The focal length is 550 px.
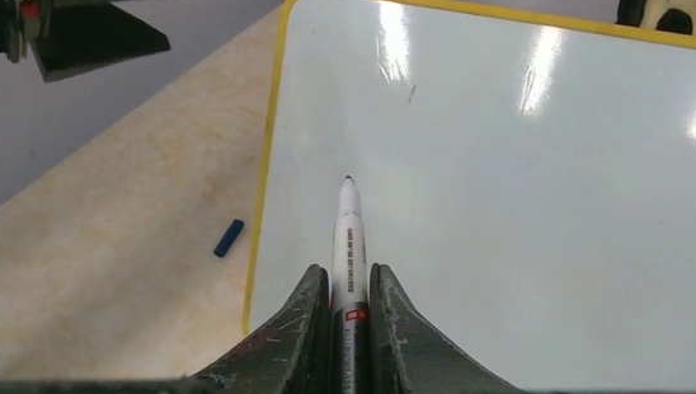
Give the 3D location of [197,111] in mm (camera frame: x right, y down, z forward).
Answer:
(-189, -108, 702)

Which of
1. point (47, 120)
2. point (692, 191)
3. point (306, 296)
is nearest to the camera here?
point (306, 296)

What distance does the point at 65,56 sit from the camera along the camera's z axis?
1.122 ft

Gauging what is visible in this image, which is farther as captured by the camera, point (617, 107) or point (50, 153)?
point (50, 153)

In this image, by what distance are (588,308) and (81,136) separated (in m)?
0.67

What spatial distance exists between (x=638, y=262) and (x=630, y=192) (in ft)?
0.13

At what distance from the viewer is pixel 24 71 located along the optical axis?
2.158ft

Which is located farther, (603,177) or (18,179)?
(18,179)

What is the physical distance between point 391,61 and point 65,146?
0.56 m

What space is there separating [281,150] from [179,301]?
0.682ft

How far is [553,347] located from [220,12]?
710 mm

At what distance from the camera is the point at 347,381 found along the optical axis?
10.0 cm

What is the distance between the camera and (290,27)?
1.207 feet

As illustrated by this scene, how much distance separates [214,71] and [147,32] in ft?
1.28

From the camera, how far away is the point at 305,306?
0.343 feet

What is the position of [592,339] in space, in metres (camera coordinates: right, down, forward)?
(0.140, 0.082, 0.308)

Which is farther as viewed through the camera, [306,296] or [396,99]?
[396,99]

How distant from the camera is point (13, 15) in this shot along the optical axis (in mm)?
273

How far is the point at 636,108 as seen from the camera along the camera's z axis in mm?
278

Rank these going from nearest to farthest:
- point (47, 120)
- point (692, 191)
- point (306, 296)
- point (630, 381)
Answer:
point (306, 296), point (692, 191), point (630, 381), point (47, 120)

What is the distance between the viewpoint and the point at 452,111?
325 millimetres

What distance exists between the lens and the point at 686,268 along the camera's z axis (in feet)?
0.91

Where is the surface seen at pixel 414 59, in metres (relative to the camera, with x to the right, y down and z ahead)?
(0.041, -0.083, 0.331)
